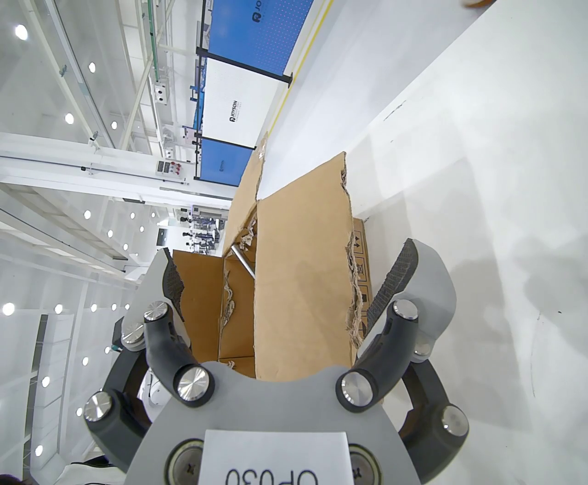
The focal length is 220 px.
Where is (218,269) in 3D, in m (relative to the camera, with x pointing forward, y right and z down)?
(0.534, -0.158, 0.084)

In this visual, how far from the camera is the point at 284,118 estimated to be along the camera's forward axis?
119.90 inches

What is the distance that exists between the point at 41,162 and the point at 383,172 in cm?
492.4

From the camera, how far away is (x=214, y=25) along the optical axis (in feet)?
7.414

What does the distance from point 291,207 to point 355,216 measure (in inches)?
6.19

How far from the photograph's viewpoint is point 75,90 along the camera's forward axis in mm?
3692

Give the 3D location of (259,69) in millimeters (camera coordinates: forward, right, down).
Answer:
(2738, -296, -2124)

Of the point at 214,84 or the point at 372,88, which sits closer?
the point at 372,88

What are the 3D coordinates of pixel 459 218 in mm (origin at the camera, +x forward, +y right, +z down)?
(192, 162, -15)

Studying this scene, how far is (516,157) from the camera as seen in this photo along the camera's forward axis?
0.153 metres

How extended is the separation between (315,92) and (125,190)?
3.606 meters

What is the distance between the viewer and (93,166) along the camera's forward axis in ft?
11.458

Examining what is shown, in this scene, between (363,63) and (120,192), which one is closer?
(363,63)

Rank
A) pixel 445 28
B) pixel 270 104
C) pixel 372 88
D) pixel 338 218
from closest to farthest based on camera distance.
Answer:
pixel 338 218 → pixel 445 28 → pixel 372 88 → pixel 270 104

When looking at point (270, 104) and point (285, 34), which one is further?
point (270, 104)

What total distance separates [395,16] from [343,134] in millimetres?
712

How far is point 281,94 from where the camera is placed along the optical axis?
313.1 centimetres

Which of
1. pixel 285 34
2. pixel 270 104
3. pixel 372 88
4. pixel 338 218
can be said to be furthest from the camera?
pixel 270 104

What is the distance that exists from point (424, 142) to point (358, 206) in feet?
0.404

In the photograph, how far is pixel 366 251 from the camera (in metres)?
0.303

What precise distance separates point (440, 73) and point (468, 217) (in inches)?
6.42

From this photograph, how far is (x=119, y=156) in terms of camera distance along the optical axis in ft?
12.042

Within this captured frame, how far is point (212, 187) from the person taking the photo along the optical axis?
460.7cm
